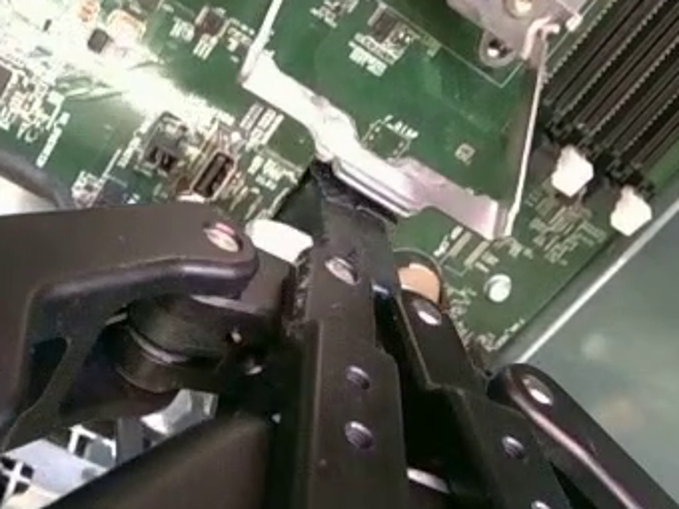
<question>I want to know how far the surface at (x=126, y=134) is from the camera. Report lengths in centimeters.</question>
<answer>That's 19.6 centimeters.</answer>
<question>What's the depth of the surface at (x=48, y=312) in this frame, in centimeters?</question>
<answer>It's 8.4 centimeters away.</answer>
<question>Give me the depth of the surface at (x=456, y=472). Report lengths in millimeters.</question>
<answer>Depth: 93 millimeters.</answer>
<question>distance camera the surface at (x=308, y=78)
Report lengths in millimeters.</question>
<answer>The depth is 194 millimeters.</answer>
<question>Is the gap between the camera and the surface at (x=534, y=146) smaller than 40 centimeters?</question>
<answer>yes</answer>
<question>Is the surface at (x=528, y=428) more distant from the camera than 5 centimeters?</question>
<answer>yes</answer>
